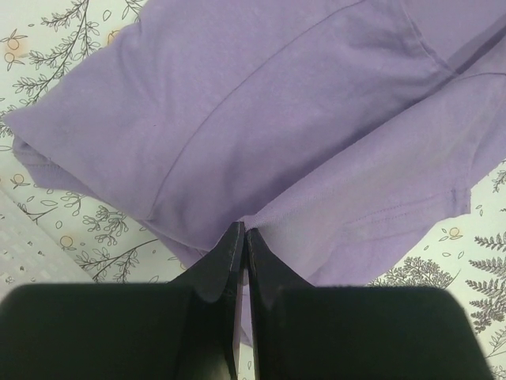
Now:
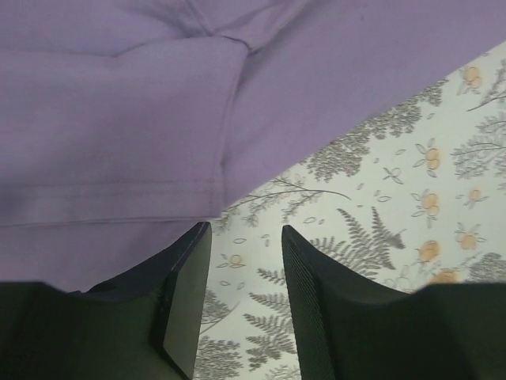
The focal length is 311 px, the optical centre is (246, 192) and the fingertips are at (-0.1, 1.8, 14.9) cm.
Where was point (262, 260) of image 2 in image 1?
[478, 228]
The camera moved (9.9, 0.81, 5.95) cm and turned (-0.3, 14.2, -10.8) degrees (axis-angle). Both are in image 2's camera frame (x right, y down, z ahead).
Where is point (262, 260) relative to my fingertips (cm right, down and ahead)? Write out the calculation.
In image 1: (478, 228)
Lens distortion: small
With the camera's turn undone = (478, 228) rotated by (0.3, -14.2, 10.8) degrees = (366, 252)
Parallax in x = 366 − 262 = 104 px
Pixels from centre = 366 − 246 = 120 px
Depth = (focal length × move right − pixels from centre × move ahead) ÷ parallax = (311 × 9.9 − 120 × 5.95) ÷ 104 = (3078.9 − 714) ÷ 104 = 2364.9 ÷ 104 = 22.7 cm
Right of the camera = (x − centre x) × depth ÷ focal length = (262 − 246) × 22.7 ÷ 311 = 1.2 cm
Down from the camera = (y − centre y) × depth ÷ focal length = (260 − 192) × 22.7 ÷ 311 = 5.0 cm
From the fingertips = (right, down, depth) − fingertips = (1.2, 5.0, 22.7) − (-0.1, 1.8, 14.9) = (1.3, 3.2, 7.8) cm
Between the fingers? no
